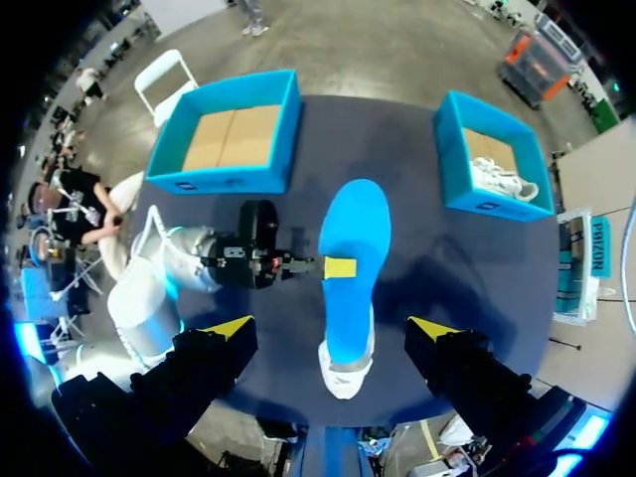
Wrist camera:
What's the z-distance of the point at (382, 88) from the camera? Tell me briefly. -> About 53.5 inches from the camera.
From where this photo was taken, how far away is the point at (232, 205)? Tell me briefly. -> Looks like 19.3 inches.
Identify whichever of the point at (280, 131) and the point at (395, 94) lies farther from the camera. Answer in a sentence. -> I think the point at (395, 94).
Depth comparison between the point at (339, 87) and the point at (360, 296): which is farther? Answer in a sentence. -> I think the point at (339, 87).
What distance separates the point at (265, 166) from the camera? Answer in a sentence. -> The depth is 13.8 inches.
